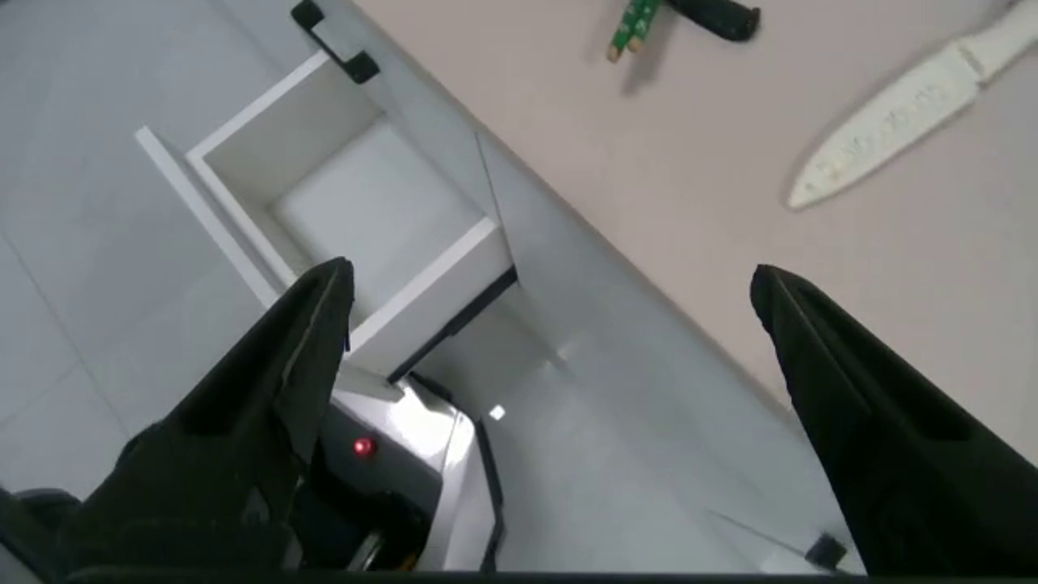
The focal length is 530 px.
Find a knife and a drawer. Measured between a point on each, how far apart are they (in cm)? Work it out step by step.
Knife: at (935, 90), depth ~ 26.5 cm
Drawer: at (308, 185), depth ~ 73.8 cm
Gap in the image plane ~ 50.2 cm
Depth gap = 73.8 - 26.5 = 47.3 cm
Straight-line distance = sqrt(gap in the image plane**2 + depth gap**2) = sqrt(50.2**2 + 47.3**2) = 69.0 cm
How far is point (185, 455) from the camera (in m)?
0.071
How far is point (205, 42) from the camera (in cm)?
130.8
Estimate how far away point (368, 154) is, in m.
0.745
